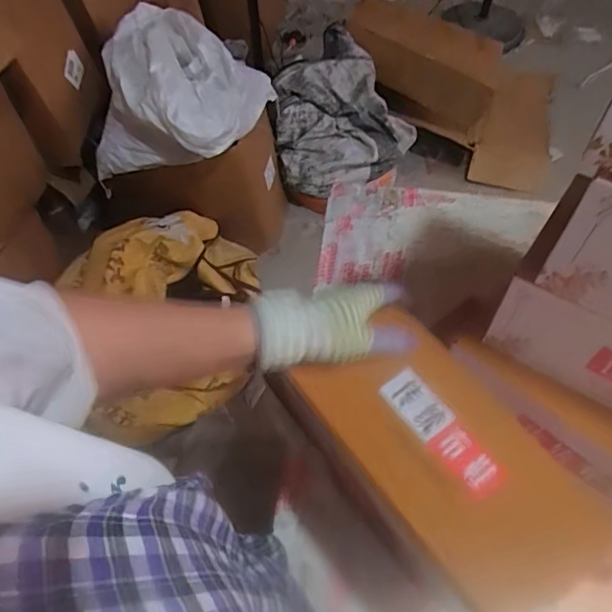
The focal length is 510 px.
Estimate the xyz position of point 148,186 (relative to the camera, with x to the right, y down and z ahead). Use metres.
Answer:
(-0.517, -0.389, 1.712)

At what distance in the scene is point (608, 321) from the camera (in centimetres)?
38.3

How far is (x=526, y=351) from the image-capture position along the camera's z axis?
0.467 meters

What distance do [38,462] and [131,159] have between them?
1318 millimetres

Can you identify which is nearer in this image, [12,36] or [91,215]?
[12,36]

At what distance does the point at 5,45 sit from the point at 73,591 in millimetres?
1205

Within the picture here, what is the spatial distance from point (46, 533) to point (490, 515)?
1.391 feet

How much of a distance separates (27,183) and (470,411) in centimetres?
120.1

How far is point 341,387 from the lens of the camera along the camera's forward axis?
0.499 meters

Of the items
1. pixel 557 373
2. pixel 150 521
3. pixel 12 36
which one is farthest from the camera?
pixel 12 36

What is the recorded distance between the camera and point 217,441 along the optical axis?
60.53 inches

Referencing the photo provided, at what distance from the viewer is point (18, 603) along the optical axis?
0.578 feet

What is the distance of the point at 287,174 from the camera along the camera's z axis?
6.038ft

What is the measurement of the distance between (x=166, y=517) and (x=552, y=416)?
1.226 ft

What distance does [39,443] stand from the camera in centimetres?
21.5

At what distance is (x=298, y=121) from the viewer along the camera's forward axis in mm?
1814

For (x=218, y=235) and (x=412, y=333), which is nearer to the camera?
(x=412, y=333)

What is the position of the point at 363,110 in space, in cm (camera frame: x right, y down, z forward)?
(20.5, -69.4, 187.1)

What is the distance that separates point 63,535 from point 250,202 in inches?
64.63

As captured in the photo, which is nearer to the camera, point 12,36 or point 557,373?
point 557,373

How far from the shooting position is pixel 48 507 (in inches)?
7.89

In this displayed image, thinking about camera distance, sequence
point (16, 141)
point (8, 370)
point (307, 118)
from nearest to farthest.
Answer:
point (8, 370), point (16, 141), point (307, 118)

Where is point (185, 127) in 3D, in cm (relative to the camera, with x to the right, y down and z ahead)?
(-28.6, -42.4, 125.1)
